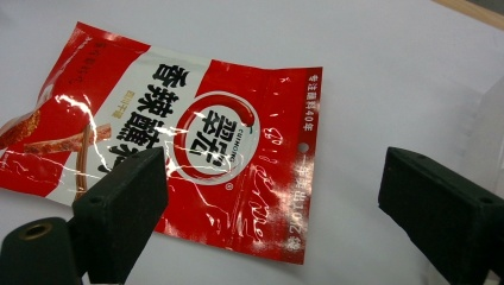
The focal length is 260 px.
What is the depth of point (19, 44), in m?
0.23
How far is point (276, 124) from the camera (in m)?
0.20
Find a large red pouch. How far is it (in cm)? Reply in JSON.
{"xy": [133, 97], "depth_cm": 19.7}
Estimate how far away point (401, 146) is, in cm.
20.8
